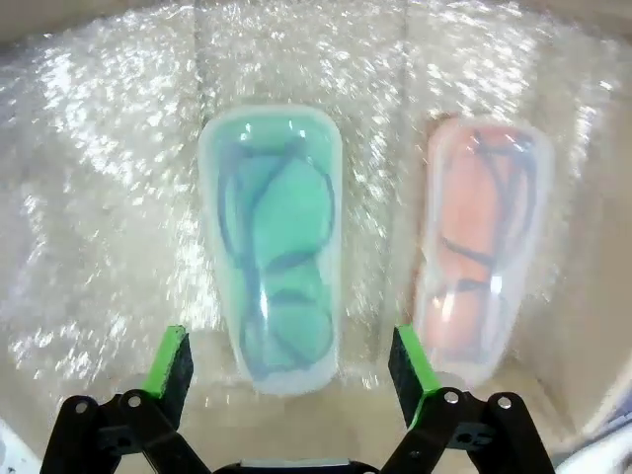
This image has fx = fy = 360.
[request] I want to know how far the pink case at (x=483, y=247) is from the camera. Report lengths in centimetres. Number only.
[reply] 16.7
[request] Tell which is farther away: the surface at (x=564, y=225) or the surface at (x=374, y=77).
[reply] surface at (x=564, y=225)
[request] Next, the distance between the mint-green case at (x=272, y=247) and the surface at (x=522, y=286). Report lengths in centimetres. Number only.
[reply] 14.0
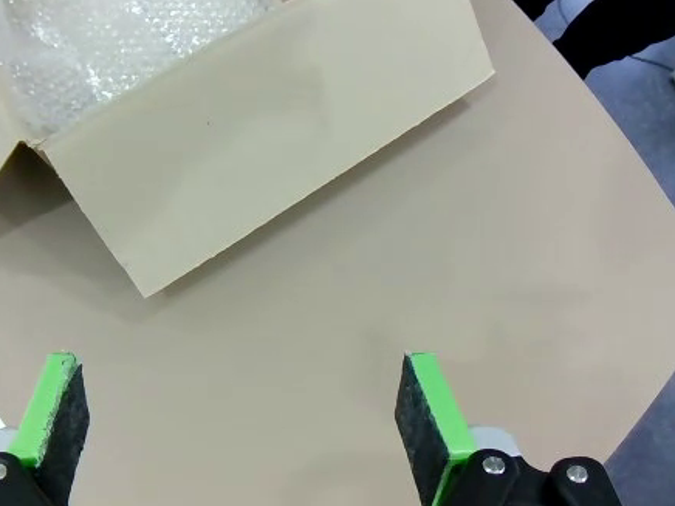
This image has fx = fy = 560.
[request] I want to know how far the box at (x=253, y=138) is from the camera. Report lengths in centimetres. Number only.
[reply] 37.5
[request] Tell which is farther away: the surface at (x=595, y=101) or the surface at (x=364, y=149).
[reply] surface at (x=595, y=101)
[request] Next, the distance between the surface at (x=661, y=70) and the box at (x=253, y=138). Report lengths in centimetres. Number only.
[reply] 180.7
